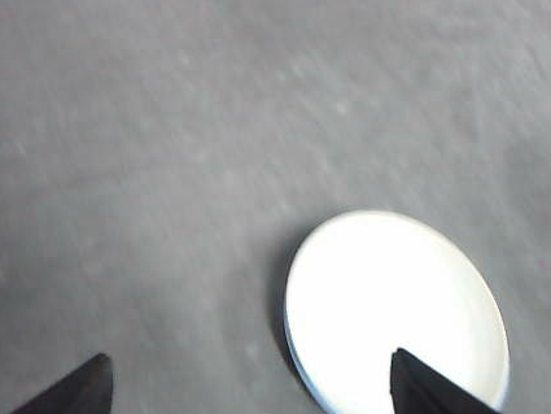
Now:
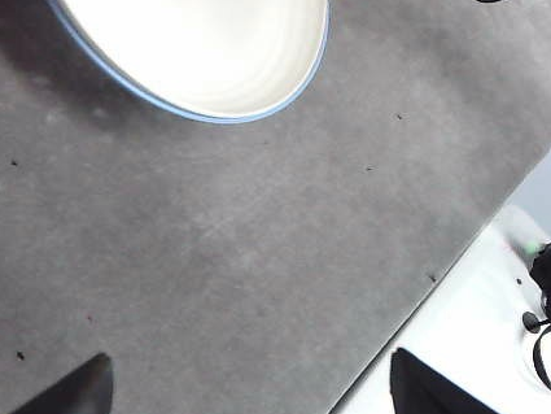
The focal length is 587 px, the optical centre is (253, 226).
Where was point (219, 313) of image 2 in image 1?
out of view
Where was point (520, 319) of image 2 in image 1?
out of view
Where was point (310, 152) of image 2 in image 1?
out of view
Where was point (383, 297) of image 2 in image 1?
out of view
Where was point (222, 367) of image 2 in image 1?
out of view
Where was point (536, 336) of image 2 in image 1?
out of view
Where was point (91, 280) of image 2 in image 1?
out of view
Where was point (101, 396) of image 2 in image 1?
on the gripper
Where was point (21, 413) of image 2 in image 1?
on the gripper
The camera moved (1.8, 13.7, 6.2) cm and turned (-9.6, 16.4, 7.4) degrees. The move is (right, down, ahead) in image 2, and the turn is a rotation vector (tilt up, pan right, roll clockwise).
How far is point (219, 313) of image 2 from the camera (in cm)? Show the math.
Same point in image 1: out of view, so can't triangulate
Depth by eye ≈ 39.7 cm
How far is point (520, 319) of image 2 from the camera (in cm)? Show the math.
Same point in image 1: out of view, so can't triangulate
Depth by eye ≈ 52.1 cm
